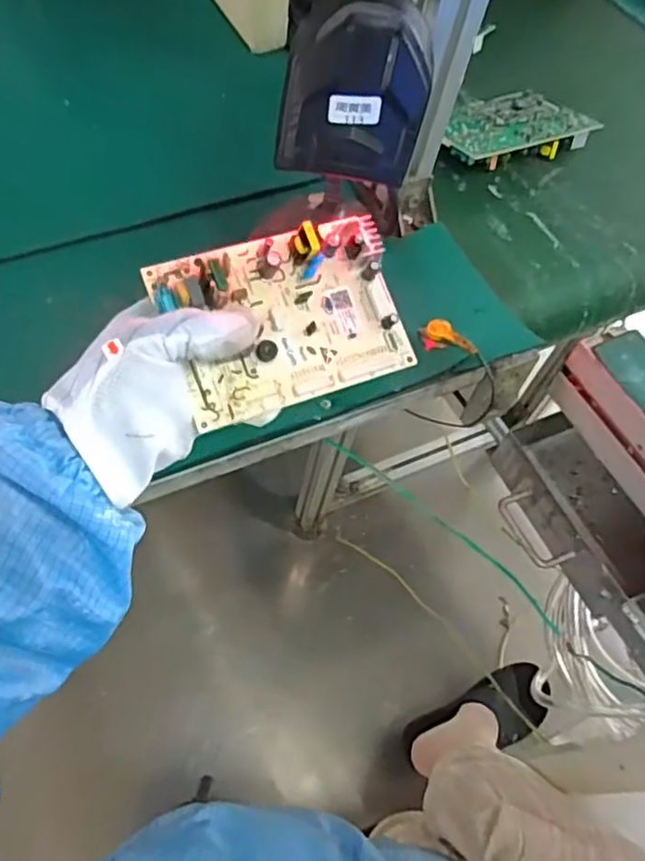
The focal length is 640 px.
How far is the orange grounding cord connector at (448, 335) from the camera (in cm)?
45.9
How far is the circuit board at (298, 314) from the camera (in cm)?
36.4
